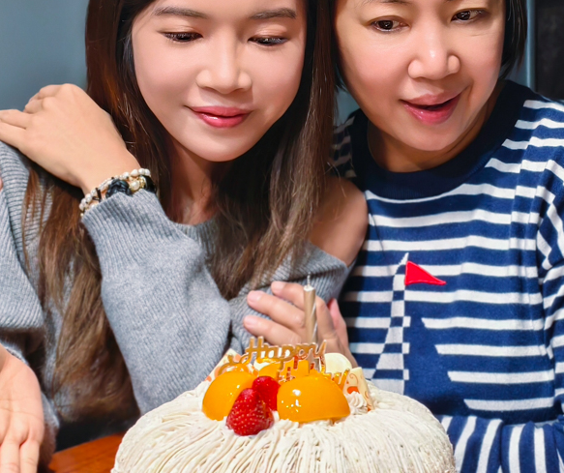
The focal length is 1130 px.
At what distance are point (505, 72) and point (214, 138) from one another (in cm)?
36

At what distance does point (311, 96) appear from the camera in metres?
1.21

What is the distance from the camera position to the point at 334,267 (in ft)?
4.13

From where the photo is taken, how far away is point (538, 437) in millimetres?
1108

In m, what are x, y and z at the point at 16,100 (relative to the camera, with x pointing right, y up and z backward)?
(-0.74, 0.38, -3.16)

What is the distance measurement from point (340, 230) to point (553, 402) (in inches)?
11.9

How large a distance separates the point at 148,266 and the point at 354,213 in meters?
0.28

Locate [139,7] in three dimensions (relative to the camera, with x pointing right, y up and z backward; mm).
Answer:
(-148, 238, -1167)

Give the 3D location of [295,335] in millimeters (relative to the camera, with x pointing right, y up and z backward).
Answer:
(13, -98, -1120)

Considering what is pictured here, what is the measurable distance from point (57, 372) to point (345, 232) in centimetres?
36

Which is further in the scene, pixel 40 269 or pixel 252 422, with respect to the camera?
pixel 40 269

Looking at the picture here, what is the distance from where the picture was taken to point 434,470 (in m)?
0.79

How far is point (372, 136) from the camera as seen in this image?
54.3 inches

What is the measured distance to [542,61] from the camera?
173 centimetres

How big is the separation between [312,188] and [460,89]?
0.20 meters

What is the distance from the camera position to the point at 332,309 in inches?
46.5

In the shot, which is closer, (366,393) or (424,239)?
(366,393)

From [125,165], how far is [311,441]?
52cm

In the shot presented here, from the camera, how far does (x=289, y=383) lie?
80 centimetres

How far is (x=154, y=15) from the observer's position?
114 centimetres
